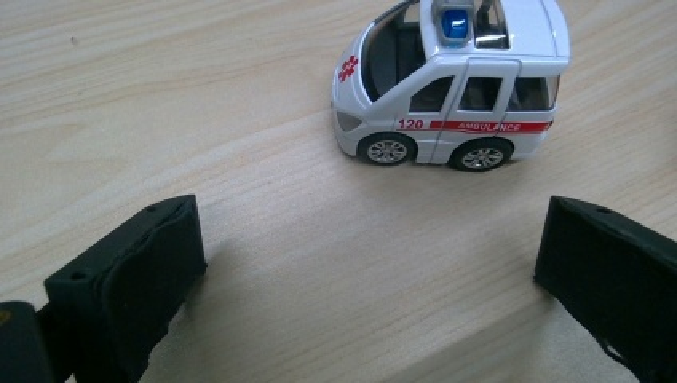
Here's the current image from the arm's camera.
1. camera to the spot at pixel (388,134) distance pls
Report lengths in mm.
98
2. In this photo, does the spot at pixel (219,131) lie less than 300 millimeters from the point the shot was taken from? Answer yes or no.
Yes.
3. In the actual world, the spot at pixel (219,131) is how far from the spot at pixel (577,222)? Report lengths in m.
0.105
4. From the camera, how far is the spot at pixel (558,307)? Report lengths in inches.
3.6
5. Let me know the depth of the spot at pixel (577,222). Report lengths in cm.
7.1
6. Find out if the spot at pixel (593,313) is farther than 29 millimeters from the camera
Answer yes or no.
Yes.
